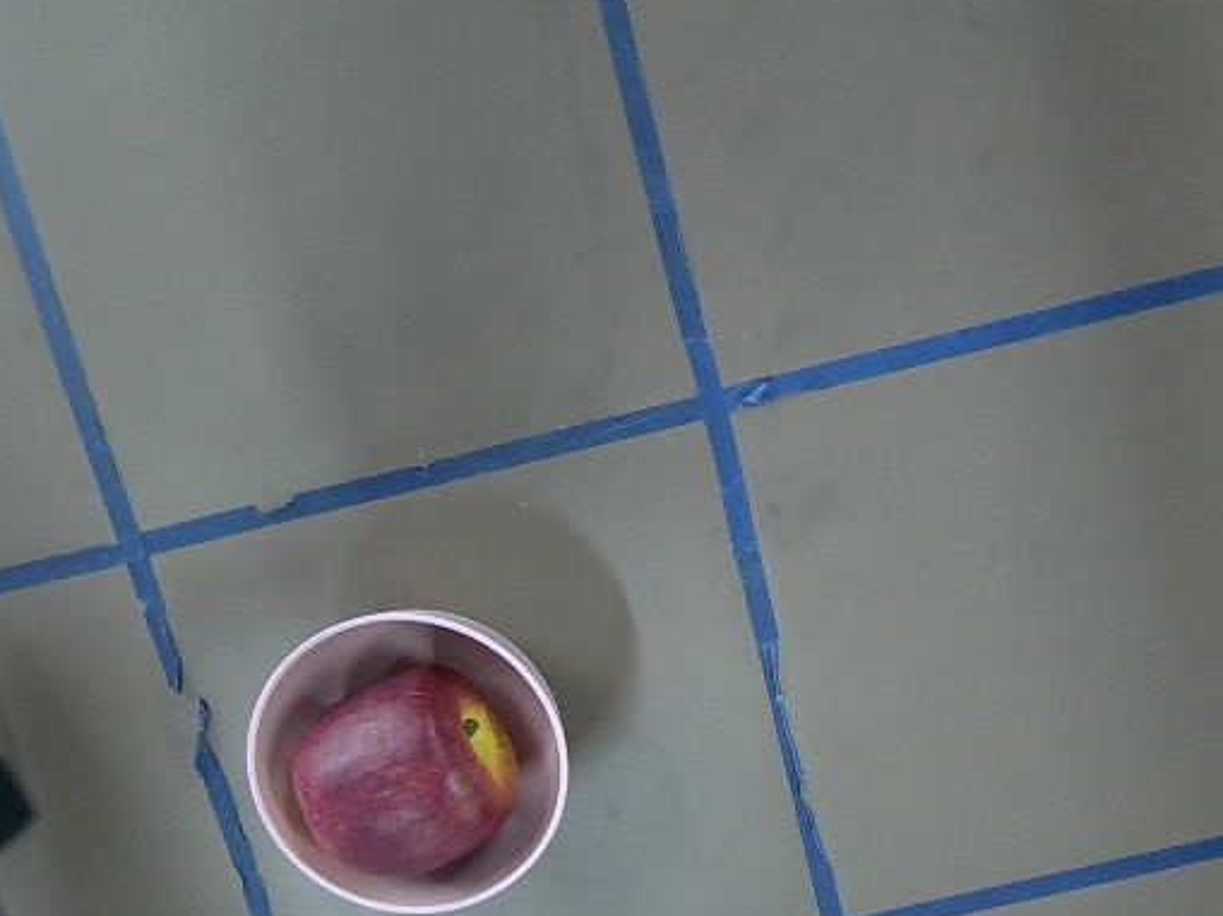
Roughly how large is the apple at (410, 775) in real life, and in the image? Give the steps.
Real span ≈ 8.0 cm
Endpoints: (310, 836), (497, 723)
Apparent span = √((497 − 310)² + (836 − 723)²) = 218 px
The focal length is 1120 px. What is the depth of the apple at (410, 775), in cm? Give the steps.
Distance = focal length × real span / apparent span = 1120 × 8.0 / 218 = 41.1 cm
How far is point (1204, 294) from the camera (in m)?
0.43
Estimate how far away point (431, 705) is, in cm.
42.5
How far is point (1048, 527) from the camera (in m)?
0.45
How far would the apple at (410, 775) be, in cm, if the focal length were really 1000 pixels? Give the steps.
Distance = focal length × real span / apparent span = 1000 × 8.0 / 218 = 36.7 cm
